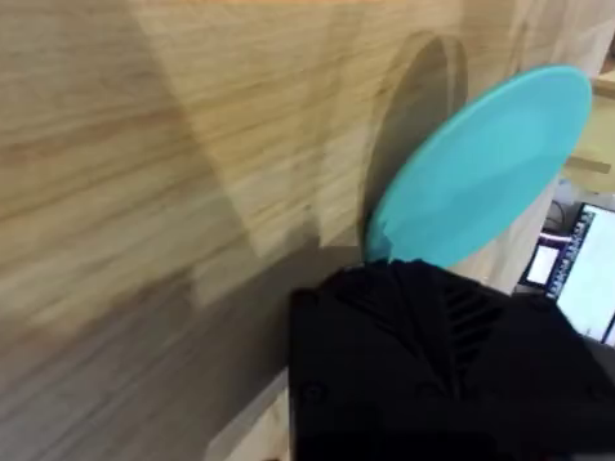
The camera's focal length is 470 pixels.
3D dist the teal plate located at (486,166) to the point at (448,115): 4.4 cm.
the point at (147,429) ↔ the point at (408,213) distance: 12.8 cm.
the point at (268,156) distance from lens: 12.1 cm.
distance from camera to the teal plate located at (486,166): 20.3 cm.
